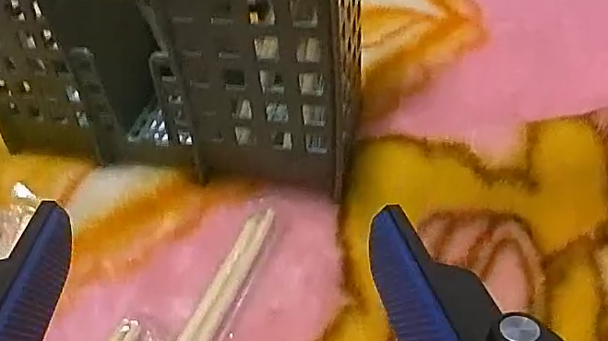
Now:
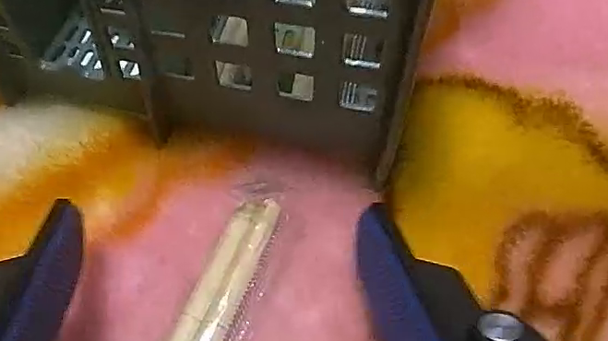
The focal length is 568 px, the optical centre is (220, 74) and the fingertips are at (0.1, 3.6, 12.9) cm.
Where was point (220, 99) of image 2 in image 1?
[239, 153]
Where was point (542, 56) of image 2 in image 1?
[456, 117]
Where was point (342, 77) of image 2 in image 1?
[305, 133]
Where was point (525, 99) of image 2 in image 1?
[431, 144]
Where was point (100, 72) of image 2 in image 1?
[166, 141]
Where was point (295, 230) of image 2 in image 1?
[285, 226]
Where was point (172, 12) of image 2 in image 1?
[208, 101]
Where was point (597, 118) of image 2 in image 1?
[480, 150]
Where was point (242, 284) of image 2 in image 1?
[251, 258]
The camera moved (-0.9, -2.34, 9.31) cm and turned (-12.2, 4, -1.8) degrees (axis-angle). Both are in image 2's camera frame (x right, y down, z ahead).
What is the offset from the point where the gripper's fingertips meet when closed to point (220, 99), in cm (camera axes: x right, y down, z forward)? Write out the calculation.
Same point in image 1: (239, 153)
Lens distortion: small
Corrected for the turn = (239, 153) rotated by (12.2, -4, 1.8) degrees = (199, 31)
Parallax in y = 31 - 99 = -68 px
Pixels from centre = 31 - 74 = -43 px
Depth = (focal length * move down - pixels from centre * move ahead) / parallax = (568 * (-2.34) - (-43) * 9.31) / (-68) = (-1329.12 - (-400.33)) / (-68) = -928.79 / (-68) = 13.7 cm
Right of the camera = (x - centre x) * depth / focal length = (220 - 220) * 13.7 / 568 = 0.0 cm
Down from the camera = (y - centre y) * depth / focal length = (99 - 74) * 13.7 / 568 = 0.6 cm
From the fingertips = (right, down, depth) - fingertips = (0.0, 0.6, 13.7) - (0.1, 3.6, 12.9) = (-0.1, -3.0, 0.8) cm
Between the fingers? no
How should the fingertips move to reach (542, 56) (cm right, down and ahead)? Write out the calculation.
Same point in image 1: (456, 117)
Lens distortion: too large to triangulate
Depth by eye ~ 15.2 cm
Right of the camera ~ 9.8 cm
Down from the camera ~ -0.5 cm
From the fingertips = (right, down, depth) - fingertips = (9.8, -0.5, 15.2) - (0.1, 3.6, 12.9) = (9.7, -4.1, 2.3) cm
Between the fingers? no
